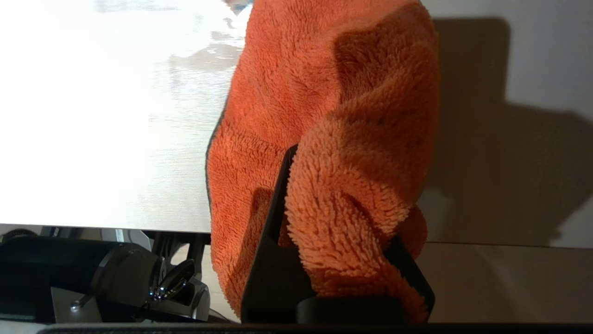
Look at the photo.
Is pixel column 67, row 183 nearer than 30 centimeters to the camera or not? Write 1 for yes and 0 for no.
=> 1
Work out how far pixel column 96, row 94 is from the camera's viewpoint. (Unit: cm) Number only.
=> 16.8
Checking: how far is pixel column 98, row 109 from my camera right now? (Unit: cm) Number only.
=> 17.1
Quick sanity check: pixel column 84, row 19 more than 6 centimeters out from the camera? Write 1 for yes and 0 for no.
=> 1
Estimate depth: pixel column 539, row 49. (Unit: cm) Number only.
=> 14.1
